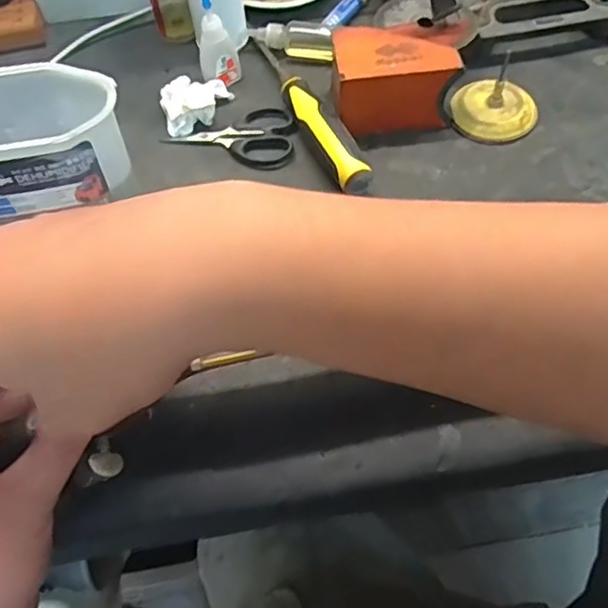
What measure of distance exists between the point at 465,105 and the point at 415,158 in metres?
0.07

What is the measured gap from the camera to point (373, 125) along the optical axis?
488 millimetres

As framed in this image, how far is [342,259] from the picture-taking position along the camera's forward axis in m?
0.20

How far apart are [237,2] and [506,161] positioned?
0.918ft

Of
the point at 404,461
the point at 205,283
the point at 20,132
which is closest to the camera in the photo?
the point at 205,283

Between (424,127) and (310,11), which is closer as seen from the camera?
(424,127)

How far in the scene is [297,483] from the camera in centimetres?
36.0

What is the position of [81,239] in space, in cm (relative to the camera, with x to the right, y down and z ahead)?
(-8.0, -2.3, 21.0)

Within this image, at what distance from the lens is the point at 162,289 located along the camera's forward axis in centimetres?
19.4

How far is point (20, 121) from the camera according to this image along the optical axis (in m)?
0.44

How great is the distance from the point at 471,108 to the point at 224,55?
218mm

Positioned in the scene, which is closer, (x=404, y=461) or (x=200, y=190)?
(x=200, y=190)

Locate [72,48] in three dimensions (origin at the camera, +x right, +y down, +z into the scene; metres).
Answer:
(-0.238, -0.262, 0.601)

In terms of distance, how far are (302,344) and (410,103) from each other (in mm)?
330

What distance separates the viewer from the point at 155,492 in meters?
0.35

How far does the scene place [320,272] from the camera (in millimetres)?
198

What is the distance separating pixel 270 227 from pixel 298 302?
0.03m

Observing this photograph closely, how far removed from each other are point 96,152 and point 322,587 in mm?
398

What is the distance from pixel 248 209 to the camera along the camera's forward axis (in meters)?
0.21

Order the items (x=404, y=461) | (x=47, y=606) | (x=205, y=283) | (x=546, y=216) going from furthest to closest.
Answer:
1. (x=47, y=606)
2. (x=404, y=461)
3. (x=546, y=216)
4. (x=205, y=283)

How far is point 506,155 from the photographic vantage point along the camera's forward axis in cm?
48.2

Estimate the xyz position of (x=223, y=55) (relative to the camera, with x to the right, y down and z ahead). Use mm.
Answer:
(-70, -217, 511)
